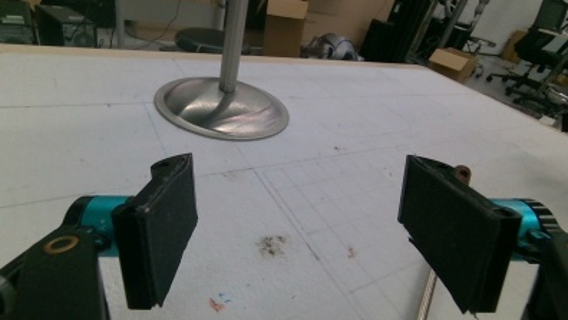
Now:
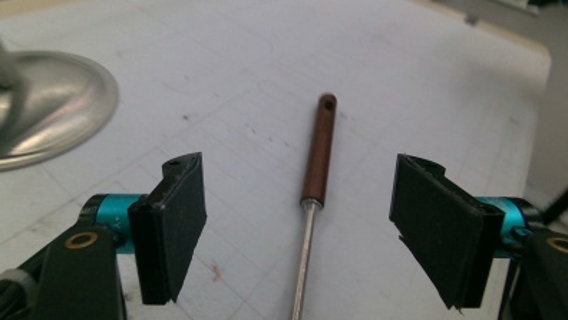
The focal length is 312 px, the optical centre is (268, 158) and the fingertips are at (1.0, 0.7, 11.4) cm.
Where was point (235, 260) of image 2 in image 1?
[368, 251]
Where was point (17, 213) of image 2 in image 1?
[215, 162]
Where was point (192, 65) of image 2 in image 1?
[344, 119]
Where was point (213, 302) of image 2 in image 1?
[346, 270]
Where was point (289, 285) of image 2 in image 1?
[414, 283]
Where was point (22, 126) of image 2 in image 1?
[225, 116]
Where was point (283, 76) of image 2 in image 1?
[419, 147]
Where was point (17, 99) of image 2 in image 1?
[225, 100]
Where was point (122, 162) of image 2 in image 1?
[287, 159]
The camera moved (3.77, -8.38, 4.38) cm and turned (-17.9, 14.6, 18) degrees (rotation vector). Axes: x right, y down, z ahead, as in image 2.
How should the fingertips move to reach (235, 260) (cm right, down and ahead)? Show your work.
In image 1: (368, 251)
Lens distortion: small
Without the rotation = (368, 251) rotated by (17.9, -14.6, -18) degrees = (291, 129)
Parallax in y = 129 - 260 = -131 px
Pixels from centre = 129 - 158 = -29 px
Depth = (focal length * move down - pixels from centre * move ahead) / parallax = (312 * (-8.38) - (-29) * 4.38) / (-131) = (-2614.56 - (-127.02)) / (-131) = -2487.54 / (-131) = 19.0 cm
Right of the camera = (x - centre x) * depth / focal length = (235 - 268) * 19.0 / 312 = -2.0 cm
Down from the camera = (y - centre y) * depth / focal length = (260 - 158) * 19.0 / 312 = 6.2 cm
Offset = (right, down, depth) - fingertips = (-2.0, 6.2, 19.0) - (1.0, 0.7, 11.4) = (-3.0, 5.5, 7.6) cm
Between the fingers? no
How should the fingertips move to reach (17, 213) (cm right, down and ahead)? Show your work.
In image 1: (215, 162)
Lens distortion: small
Without the rotation = (215, 162) rotated by (17.9, -14.6, -18) degrees = (112, 91)
Parallax in y = 91 - 213 = -122 px
Pixels from centre = 91 - 158 = -67 px
Depth = (focal length * move down - pixels from centre * move ahead) / parallax = (312 * (-8.38) - (-67) * 4.38) / (-122) = (-2614.56 - (-293.46)) / (-122) = -2321.1 / (-122) = 19.0 cm
Right of the camera = (x - centre x) * depth / focal length = (17 - 268) * 19.0 / 312 = -15.3 cm
Down from the camera = (y - centre y) * depth / focal length = (213 - 158) * 19.0 / 312 = 3.3 cm
Offset = (right, down, depth) - fingertips = (-15.3, 3.3, 19.0) - (1.0, 0.7, 11.4) = (-16.3, 2.6, 7.6) cm
Between the fingers? no
